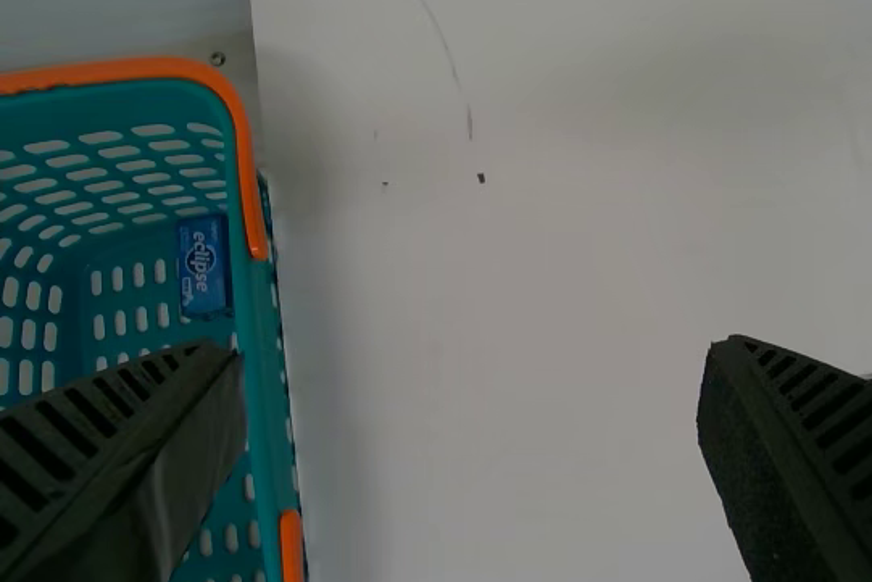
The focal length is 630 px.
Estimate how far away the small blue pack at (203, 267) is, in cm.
50.5
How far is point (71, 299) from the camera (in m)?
0.498
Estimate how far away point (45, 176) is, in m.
0.414
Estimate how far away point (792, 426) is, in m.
0.088
